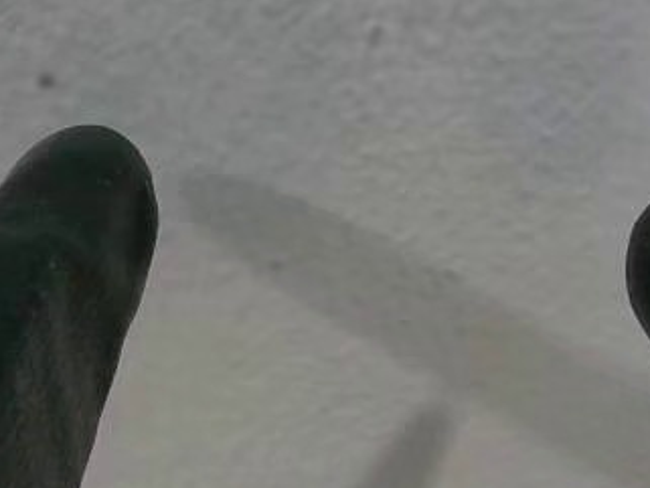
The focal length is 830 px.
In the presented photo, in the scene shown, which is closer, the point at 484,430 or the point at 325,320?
the point at 325,320

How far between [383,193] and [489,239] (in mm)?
22

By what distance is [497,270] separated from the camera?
145mm

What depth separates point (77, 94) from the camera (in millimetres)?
108

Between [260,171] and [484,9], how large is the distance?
0.04 metres

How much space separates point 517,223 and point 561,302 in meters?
0.02

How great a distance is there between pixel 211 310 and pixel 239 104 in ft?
0.14

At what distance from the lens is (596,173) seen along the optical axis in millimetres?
131

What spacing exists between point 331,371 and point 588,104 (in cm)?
7.1

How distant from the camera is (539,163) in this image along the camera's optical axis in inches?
5.05

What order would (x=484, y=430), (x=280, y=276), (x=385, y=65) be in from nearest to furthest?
(x=385, y=65), (x=280, y=276), (x=484, y=430)

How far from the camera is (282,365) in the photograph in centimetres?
15.7

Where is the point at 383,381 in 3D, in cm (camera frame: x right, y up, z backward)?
(1.2, -2.6, -16.4)

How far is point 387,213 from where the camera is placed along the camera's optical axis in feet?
0.44

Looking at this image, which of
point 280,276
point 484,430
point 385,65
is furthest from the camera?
point 484,430

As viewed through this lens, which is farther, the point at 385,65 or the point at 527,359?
the point at 527,359

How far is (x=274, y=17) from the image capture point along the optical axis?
10.5 cm

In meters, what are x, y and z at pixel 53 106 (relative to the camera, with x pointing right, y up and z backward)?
(-0.036, 0.018, -0.109)

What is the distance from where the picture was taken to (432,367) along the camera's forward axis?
6.41 inches

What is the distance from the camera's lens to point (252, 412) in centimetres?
16.5

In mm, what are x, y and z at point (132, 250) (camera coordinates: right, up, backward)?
(-24, -1, -106)

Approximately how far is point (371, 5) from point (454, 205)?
0.04 metres
